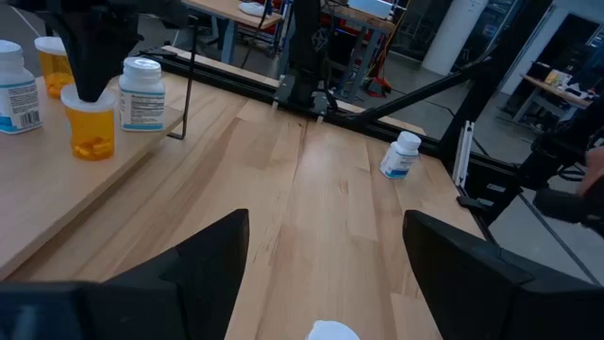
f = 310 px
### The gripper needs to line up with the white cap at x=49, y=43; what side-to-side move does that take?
Left 0.322 m.

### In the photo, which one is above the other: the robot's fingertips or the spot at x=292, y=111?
The spot at x=292, y=111.

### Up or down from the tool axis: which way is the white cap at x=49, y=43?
Up.

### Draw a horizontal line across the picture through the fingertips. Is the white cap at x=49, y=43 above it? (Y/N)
Y.

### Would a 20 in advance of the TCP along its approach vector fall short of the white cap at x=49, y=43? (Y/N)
N.

